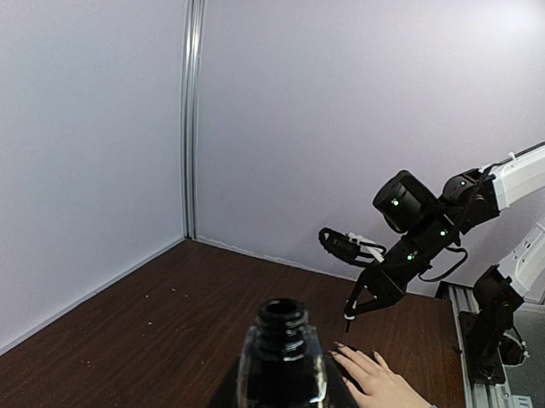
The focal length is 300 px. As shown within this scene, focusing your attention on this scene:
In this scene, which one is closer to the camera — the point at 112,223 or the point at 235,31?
the point at 112,223

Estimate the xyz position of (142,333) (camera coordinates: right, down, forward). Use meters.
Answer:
(-0.225, 0.220, 0.453)

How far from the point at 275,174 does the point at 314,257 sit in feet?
0.759

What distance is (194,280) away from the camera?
0.630m

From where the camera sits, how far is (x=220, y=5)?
2.186ft

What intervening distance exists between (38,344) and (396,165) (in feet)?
2.615

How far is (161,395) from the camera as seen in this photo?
33.7 cm

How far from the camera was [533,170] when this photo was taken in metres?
0.306

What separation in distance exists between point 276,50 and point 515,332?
82.3cm

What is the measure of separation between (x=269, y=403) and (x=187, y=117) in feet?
2.618

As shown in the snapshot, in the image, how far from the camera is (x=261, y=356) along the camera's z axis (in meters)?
0.064

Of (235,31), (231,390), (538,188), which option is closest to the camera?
(231,390)

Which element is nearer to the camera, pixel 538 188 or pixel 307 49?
pixel 538 188

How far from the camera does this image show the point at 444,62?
525 millimetres

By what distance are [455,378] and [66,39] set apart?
886 mm

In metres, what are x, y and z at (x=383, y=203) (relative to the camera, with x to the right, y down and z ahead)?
(0.148, -0.001, 0.384)

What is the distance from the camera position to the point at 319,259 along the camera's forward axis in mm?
754

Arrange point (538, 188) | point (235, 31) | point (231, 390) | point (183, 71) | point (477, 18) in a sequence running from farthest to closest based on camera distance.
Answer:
1. point (183, 71)
2. point (235, 31)
3. point (477, 18)
4. point (538, 188)
5. point (231, 390)

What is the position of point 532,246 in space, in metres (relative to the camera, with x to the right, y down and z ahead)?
(0.413, 0.064, 0.353)

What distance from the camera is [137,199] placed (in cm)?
67.2

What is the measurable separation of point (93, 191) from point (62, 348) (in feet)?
1.038

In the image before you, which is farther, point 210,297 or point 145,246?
point 145,246

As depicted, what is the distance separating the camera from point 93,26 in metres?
0.449
